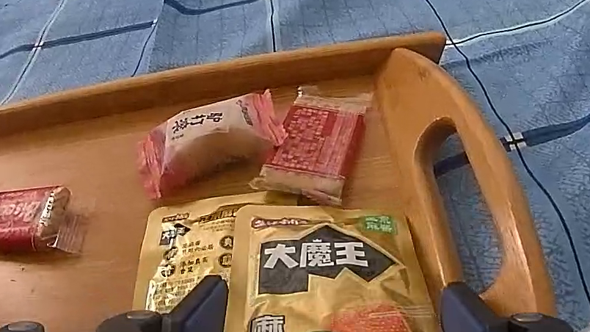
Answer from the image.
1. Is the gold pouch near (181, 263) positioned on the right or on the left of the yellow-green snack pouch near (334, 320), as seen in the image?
left
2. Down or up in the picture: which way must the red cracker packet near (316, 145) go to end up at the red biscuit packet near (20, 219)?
down
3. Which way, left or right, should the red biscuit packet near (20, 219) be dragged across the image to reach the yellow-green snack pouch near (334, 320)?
right
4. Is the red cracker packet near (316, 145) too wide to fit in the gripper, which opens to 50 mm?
no
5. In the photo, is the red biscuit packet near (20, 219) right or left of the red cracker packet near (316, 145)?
left
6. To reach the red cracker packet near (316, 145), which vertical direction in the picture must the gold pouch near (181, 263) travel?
up
